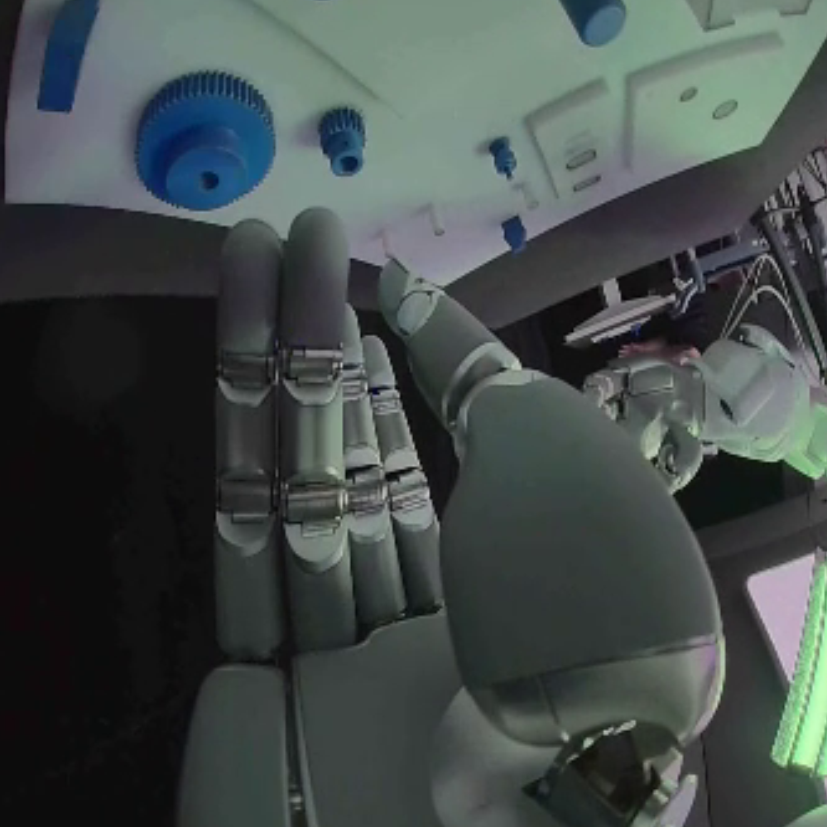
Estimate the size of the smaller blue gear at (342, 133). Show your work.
Actual span ≈ 2.6 cm
Opposite edges: (342, 108), (342, 175)
Apparent span = 175 − 108 = 67 px
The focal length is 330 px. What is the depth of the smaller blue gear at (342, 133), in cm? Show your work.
Distance = focal length × actual span / apparent span = 330 × 2.6 / 67 = 12.8 cm
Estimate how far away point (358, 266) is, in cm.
28.3
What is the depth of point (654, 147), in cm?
20.5
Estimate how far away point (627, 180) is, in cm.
25.5
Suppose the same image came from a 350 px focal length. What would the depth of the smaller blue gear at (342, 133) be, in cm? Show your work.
Distance = focal length × actual span / apparent span = 350 × 2.6 / 67 = 13.6 cm
